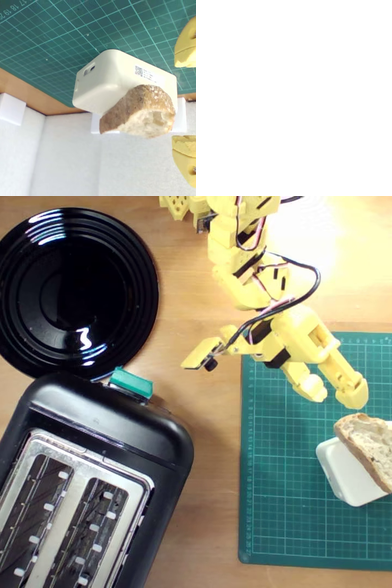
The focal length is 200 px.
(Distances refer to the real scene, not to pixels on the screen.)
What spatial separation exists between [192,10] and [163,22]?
0.098ft

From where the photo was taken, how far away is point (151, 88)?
258 millimetres

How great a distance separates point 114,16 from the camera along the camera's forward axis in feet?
0.797

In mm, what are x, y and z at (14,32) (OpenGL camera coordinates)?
(-119, 94, -280)

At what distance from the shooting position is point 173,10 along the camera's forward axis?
0.232 m

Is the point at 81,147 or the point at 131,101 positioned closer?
the point at 131,101

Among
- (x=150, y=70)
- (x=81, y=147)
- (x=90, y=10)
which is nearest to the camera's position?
(x=90, y=10)

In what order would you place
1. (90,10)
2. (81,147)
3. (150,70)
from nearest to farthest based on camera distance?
(90,10)
(150,70)
(81,147)

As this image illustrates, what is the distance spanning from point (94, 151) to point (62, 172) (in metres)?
0.109

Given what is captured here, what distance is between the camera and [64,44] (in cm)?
29.4

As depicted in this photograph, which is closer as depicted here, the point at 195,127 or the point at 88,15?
the point at 88,15

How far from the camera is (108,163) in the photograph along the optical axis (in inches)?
18.20

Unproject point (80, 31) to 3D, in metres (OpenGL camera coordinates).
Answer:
(-0.023, 0.088, -0.268)

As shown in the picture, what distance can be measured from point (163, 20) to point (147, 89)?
78mm

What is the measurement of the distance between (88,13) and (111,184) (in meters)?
0.350

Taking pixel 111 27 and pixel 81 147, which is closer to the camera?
pixel 111 27

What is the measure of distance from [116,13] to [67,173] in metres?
0.407

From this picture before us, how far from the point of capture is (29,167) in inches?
21.84

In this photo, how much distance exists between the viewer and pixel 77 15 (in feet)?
0.801

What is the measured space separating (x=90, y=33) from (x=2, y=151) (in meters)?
0.391

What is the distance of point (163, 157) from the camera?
0.410m

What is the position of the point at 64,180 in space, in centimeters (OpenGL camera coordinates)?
(-8.5, -21.1, -50.7)

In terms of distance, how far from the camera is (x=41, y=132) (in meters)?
0.608
